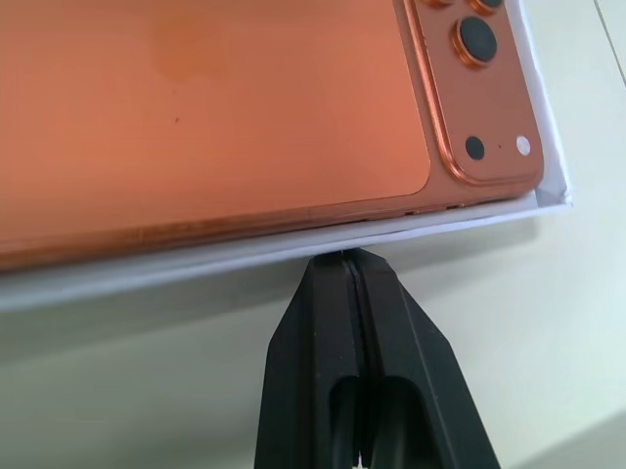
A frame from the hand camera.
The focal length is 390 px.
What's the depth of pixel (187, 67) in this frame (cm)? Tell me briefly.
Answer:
The camera is separated from pixel (187, 67) by 8.0 centimetres.
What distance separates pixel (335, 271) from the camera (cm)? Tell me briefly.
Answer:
The z-distance from the camera to pixel (335, 271) is 7.6 centimetres.
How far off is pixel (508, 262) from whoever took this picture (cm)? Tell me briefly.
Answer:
The range from the camera to pixel (508, 262) is 13.5 centimetres.
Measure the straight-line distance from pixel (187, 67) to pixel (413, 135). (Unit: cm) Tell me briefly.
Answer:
Pixel (413, 135) lies at a distance from pixel (187, 67) of about 5.6 centimetres.
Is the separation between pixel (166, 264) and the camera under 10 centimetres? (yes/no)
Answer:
yes
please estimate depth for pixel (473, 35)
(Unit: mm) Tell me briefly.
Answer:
Pixel (473, 35) lies at roughly 109 millimetres from the camera.
